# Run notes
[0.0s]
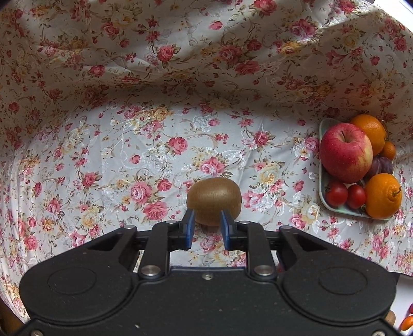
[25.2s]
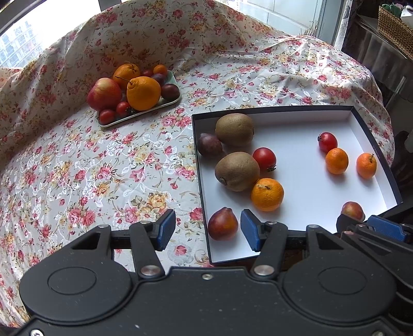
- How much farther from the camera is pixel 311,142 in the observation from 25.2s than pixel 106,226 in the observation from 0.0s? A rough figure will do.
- 88 millimeters
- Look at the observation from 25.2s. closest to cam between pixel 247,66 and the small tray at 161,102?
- The small tray at 161,102
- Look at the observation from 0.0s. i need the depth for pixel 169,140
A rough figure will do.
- Approx. 249 millimeters
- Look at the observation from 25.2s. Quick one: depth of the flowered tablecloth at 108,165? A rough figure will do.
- Approx. 299 millimeters
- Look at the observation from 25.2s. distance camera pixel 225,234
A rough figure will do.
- Approx. 212 millimeters
